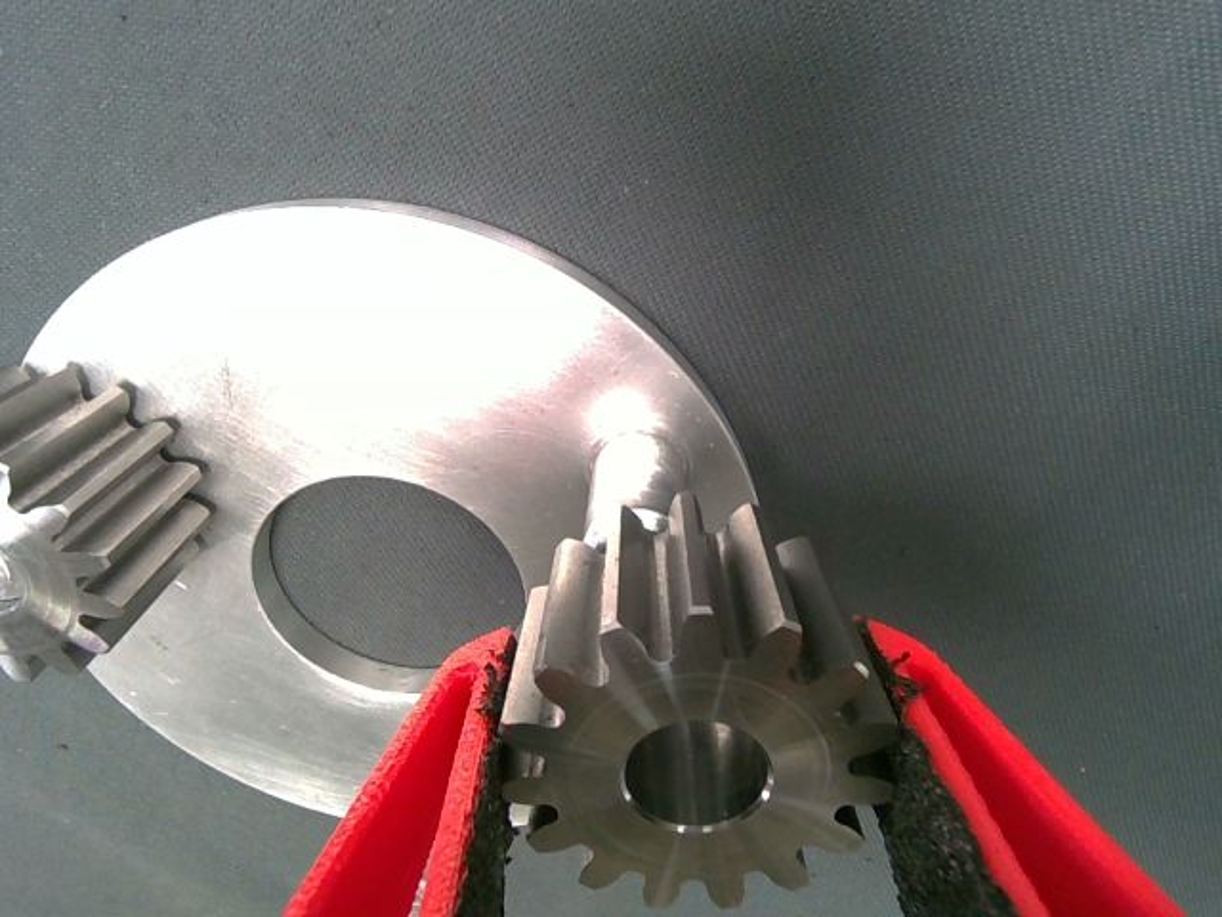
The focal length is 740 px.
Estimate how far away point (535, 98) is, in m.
0.101
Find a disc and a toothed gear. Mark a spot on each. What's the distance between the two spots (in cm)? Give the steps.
Disc: pixel (329, 339), depth: about 11.2 cm
Toothed gear: pixel (100, 516), depth: about 10.5 cm
Difference across the image: about 4.0 cm
Depth difference = 11.2 - 10.5 = 0.7 cm
Distance = sqrt(difference across the image^2 + depth difference^2) = sqrt(4.0^2 + 0.7^2) = 4.1 cm
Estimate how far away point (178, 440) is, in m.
0.121
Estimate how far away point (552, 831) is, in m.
0.081
